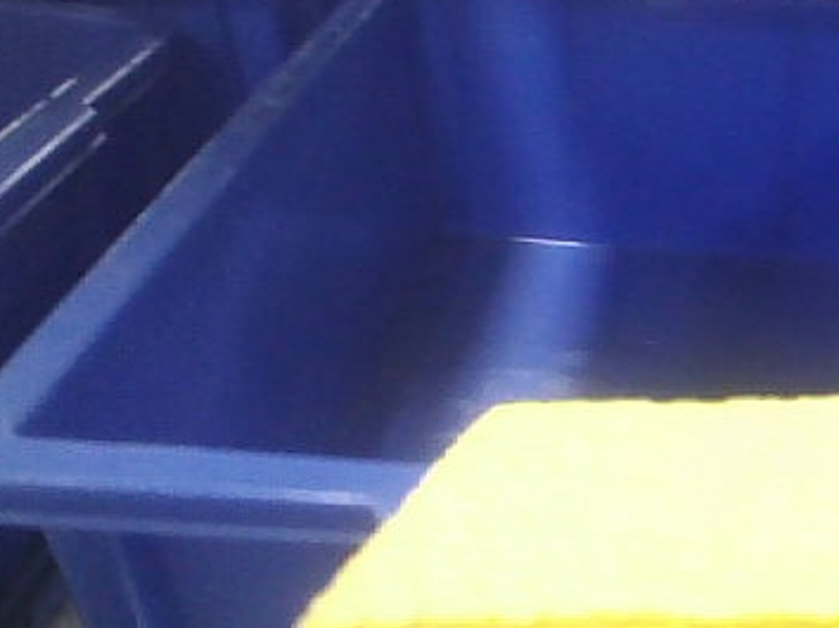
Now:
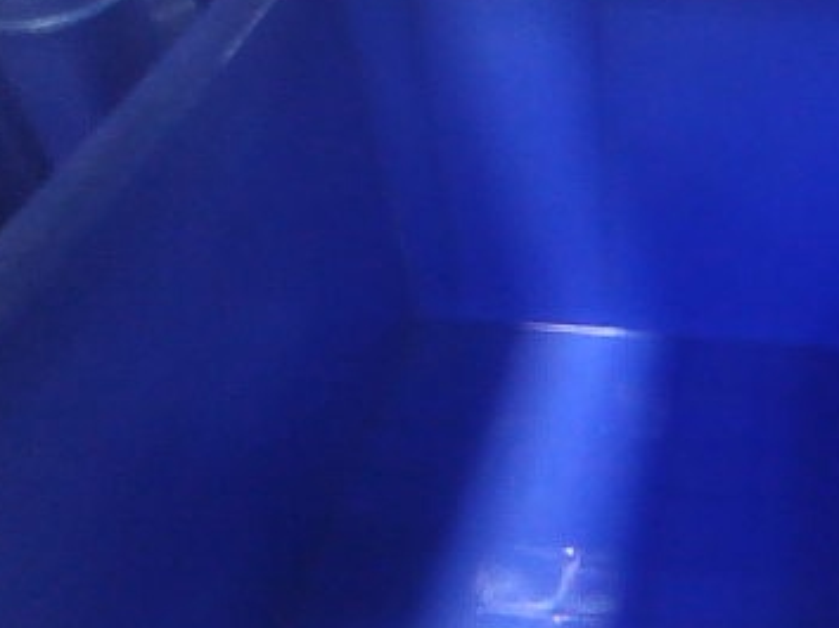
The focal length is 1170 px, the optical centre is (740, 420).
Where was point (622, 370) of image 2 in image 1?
[582, 269]
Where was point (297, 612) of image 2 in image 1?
[378, 365]
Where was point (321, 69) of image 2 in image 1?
[399, 47]
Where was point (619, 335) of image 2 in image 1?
[580, 246]
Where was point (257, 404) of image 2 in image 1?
[364, 225]
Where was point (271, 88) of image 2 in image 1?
[377, 48]
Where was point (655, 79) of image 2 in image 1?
[602, 65]
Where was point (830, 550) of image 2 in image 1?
[712, 350]
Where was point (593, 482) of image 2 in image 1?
[561, 315]
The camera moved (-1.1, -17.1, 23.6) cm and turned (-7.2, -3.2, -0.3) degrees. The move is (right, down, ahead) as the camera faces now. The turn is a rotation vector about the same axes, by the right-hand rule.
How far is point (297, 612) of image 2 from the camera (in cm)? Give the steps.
Match in image 1: (378, 365)
Lens distortion: small
Corrected for the turn = (378, 365) rotated by (7.2, 3.2, 0.3) degrees = (445, 216)
Disparity in y = 216 − 612 = -396 px
Pixels from centre = 216 − 420 = -204 px
Depth = (focal length × move down − pixels from centre × move ahead) / disparity = (1170 × (-17.1) − (-204) × 23.6) / (-396) = (-20007 − (-4814.4)) / (-396) = -15192.6 / (-396) = 38.4 cm
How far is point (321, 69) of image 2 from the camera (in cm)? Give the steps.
Match in image 1: (399, 47)
Lens distortion: small
Corrected for the turn = (399, 47) rotated by (7.2, 3.2, 0.3) degrees = (456, -117)
Disparity in y = -117 − 69 = -186 px
Pixels from centre = -117 − 420 = -537 px
Depth = (focal length × move down − pixels from centre × move ahead) / disparity = (1170 × (-17.1) − (-537) × 23.6) / (-186) = (-20007 − (-12673.2)) / (-186) = -7333.8 / (-186) = 39.4 cm
